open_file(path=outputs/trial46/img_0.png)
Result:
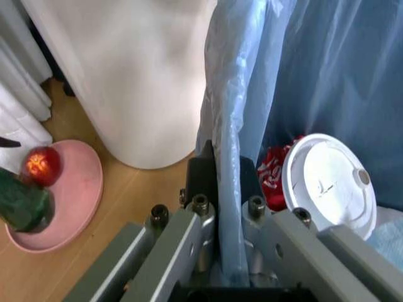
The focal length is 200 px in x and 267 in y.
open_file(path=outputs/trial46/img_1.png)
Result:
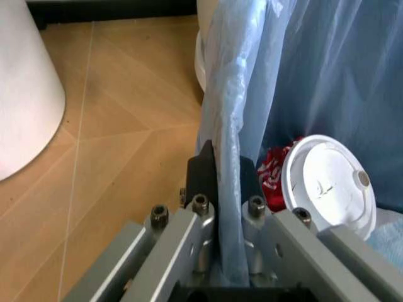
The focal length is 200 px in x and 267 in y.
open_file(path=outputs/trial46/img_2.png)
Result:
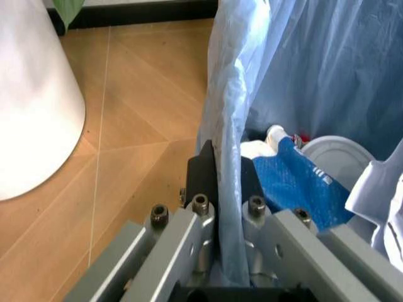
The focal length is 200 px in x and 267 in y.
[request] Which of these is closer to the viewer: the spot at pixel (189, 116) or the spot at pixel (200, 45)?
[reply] The spot at pixel (189, 116).
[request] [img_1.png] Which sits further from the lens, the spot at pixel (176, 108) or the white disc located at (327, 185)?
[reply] The spot at pixel (176, 108).
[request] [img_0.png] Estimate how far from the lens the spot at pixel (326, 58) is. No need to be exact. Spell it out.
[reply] Nineteen centimetres.
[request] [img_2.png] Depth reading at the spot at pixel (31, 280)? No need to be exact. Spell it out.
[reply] Forty-two centimetres.
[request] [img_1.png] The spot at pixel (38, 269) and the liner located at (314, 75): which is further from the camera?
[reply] The spot at pixel (38, 269).
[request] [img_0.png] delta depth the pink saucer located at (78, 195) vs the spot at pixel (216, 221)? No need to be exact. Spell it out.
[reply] Thirty-six centimetres.
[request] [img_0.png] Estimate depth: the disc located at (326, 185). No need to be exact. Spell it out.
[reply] Eighteen centimetres.
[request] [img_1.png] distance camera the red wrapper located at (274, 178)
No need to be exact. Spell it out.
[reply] Twenty centimetres.
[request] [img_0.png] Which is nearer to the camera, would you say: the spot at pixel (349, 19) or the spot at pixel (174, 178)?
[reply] The spot at pixel (349, 19).
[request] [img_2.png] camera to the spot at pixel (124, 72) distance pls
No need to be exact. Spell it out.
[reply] Sixty-nine centimetres.
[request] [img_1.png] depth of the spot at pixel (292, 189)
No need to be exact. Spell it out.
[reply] Eighteen centimetres.
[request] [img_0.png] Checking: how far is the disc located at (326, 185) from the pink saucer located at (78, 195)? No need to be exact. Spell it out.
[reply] Forty-nine centimetres.
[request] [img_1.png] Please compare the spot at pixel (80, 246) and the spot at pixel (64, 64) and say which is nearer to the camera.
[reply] The spot at pixel (80, 246).
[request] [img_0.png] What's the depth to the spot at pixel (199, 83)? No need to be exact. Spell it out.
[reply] Thirty-eight centimetres.
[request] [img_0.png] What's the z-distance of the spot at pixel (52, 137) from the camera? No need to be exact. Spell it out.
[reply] Fifty-four centimetres.
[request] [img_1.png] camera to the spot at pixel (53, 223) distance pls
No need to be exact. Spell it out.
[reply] Forty-five centimetres.
